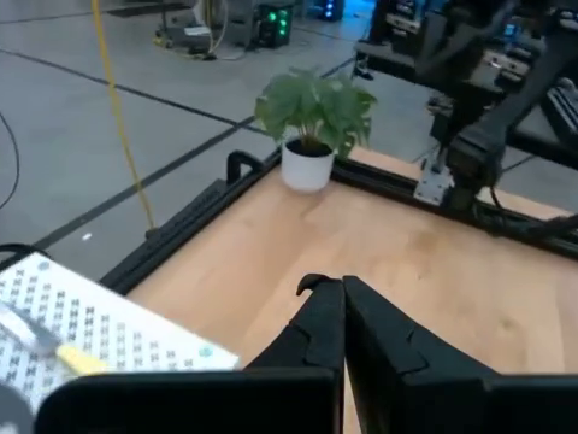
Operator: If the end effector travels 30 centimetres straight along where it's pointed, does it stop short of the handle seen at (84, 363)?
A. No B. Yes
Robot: A
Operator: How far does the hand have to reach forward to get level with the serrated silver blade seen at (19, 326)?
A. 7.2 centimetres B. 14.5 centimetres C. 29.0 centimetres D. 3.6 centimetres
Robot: B
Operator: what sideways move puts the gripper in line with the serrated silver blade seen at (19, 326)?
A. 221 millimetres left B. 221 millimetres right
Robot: A
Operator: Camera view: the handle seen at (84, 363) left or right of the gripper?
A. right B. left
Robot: B
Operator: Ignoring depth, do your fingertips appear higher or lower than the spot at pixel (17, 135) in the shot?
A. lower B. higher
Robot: A
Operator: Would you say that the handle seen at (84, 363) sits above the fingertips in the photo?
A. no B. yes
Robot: A
